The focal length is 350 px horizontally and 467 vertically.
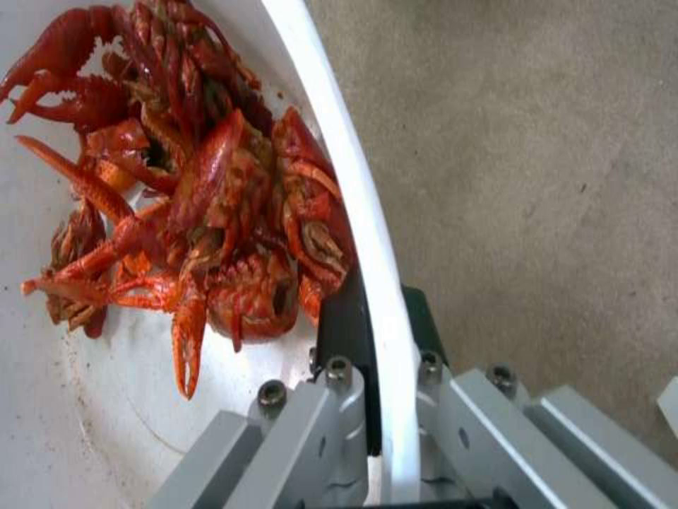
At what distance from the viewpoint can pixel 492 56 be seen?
61.3 centimetres

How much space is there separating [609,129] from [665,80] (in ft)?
0.266

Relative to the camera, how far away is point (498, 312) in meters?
0.687

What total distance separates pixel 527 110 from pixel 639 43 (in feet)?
0.540

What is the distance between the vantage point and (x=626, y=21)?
0.535 m

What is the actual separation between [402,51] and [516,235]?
0.343 metres

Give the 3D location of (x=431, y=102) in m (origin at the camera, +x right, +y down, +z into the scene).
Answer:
(0.182, -0.220, 0.661)

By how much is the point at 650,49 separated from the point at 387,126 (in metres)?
0.424

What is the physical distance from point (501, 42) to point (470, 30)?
0.189ft

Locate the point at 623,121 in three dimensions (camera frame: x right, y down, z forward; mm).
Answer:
(479, -167, 567)

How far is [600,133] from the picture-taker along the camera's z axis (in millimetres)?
582

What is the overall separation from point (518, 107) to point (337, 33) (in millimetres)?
362

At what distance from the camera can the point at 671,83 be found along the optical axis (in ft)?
1.740

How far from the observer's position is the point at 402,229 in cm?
72.8

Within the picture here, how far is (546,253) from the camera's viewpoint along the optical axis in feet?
2.100

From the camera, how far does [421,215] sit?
0.709 m

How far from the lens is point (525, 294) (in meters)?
0.665

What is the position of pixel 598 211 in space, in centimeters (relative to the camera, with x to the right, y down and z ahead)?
(46.3, -5.8, 60.2)
